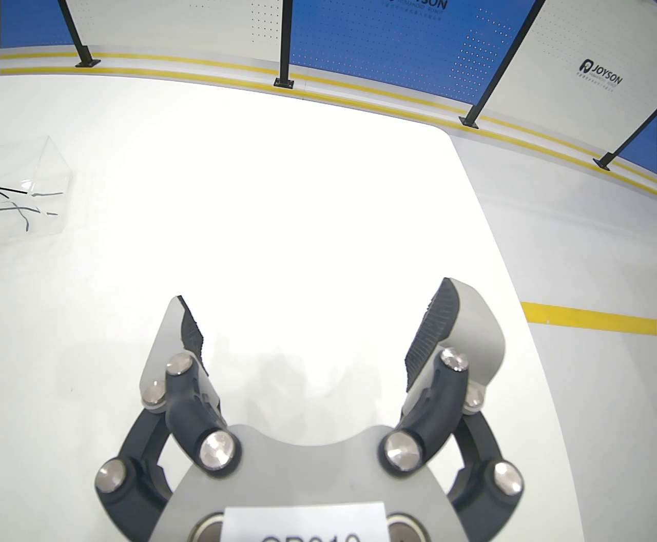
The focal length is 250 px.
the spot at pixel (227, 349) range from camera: 18.9 cm.
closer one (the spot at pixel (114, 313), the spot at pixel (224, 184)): The spot at pixel (114, 313).
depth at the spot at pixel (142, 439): 7.0 cm.
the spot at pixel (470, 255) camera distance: 27.3 cm.
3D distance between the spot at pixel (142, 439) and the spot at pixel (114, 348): 14.5 cm.
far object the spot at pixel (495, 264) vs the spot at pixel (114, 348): The spot at pixel (495, 264).
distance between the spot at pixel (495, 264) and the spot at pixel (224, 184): 32.3 cm.
